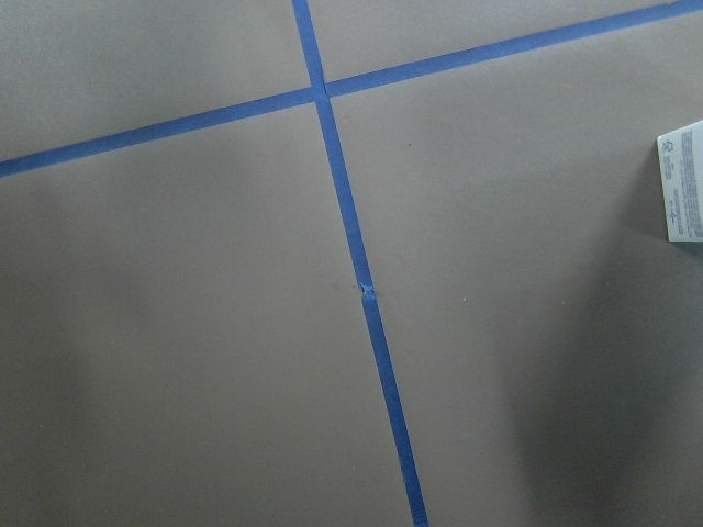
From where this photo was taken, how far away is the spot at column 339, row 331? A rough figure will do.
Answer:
It's about 0.34 m away.
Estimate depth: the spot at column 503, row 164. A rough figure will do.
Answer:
I'd estimate 0.34 m.
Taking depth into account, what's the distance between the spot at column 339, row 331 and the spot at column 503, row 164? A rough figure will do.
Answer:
It comes to 0.15 m.
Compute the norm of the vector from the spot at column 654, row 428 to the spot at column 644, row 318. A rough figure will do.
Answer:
I get 0.08 m.
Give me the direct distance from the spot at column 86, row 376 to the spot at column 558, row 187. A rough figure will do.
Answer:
Straight line: 0.34 m.
